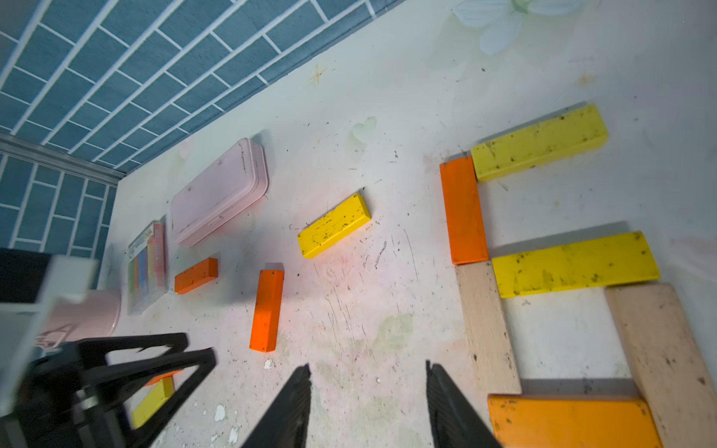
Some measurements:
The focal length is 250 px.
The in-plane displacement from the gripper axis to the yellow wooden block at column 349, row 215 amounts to 1.5 cm to the left and 2.1 cm down.
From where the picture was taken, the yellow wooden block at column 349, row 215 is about 27.7 cm away.
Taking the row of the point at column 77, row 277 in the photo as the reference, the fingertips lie below it.
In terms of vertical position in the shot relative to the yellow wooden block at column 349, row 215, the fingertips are further down.
